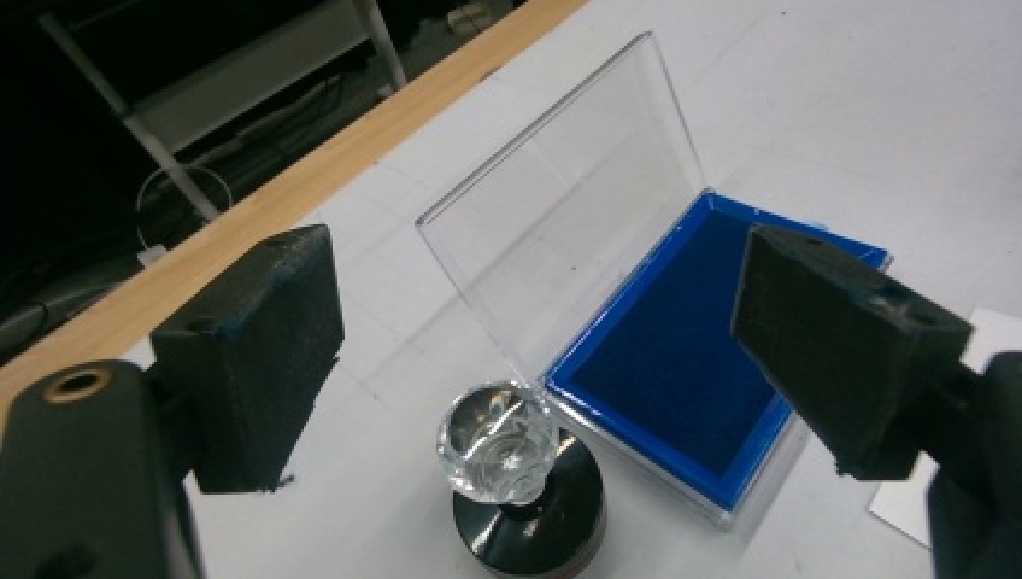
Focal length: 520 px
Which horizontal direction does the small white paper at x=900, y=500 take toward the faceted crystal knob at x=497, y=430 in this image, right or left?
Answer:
left
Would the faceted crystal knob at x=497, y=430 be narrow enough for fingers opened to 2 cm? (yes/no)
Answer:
no
